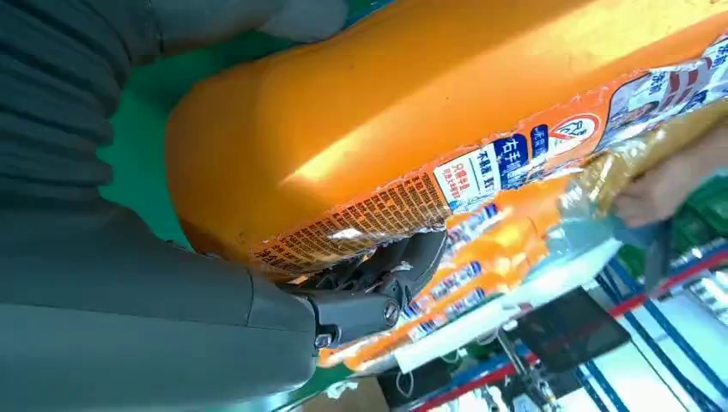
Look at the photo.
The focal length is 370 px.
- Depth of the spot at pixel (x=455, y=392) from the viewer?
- 228 centimetres
